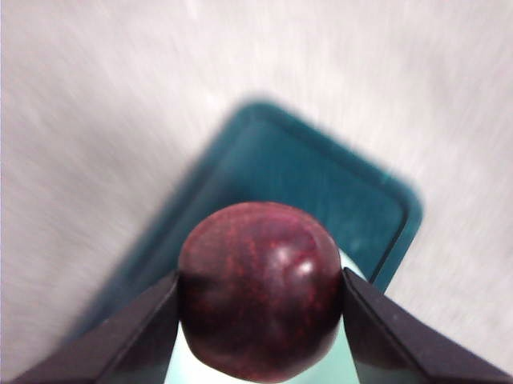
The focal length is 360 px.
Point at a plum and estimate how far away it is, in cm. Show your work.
Position in the image: (261, 289)
Edges: (179, 290), (339, 294)
Span in the image = √((339 - 179)² + (294 - 290)²) = 160 px
Physical span ≈ 4.8 cm
Depth = focal length × physical span / span in the image = 360 × 4.8 / 160 = 10.8 cm
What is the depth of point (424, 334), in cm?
8.0
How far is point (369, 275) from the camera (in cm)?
26.1
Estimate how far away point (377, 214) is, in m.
0.272
